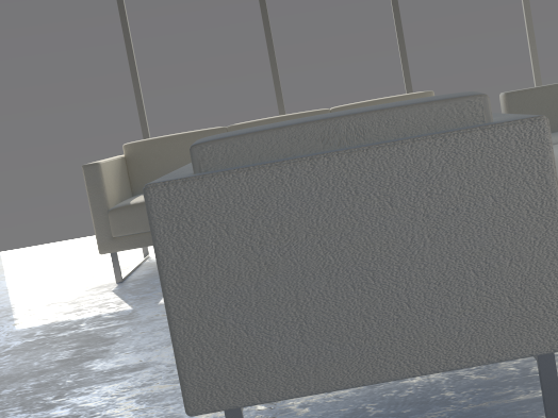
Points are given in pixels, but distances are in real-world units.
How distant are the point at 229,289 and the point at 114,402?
0.95m

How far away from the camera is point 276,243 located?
1718mm

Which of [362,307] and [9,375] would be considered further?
[9,375]

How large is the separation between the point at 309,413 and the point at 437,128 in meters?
0.76

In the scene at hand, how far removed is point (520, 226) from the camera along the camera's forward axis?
1699mm

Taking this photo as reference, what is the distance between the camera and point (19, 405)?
2686 millimetres

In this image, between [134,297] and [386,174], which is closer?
[386,174]

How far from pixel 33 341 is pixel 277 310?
6.75 ft

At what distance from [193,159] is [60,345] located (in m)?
1.84

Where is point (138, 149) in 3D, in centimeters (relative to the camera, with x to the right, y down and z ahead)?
(-75, -32, 512)

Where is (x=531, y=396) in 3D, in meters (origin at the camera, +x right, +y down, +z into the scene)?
(0.53, 0.40, 1.98)

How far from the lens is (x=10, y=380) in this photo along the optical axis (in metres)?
3.01

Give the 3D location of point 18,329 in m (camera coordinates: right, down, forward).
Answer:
(-1.04, 0.48, 3.88)

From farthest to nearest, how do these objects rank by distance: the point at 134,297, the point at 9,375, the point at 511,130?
the point at 134,297
the point at 9,375
the point at 511,130

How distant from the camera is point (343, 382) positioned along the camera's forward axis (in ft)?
5.71

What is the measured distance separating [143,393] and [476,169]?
1.27m

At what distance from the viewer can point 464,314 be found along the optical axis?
1.72 meters

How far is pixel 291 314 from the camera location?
1731mm

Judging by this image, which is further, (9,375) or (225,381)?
(9,375)

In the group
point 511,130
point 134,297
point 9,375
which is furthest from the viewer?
point 134,297

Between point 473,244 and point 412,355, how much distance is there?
9.2 inches

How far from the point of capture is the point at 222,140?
177cm

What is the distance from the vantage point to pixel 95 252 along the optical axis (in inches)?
239
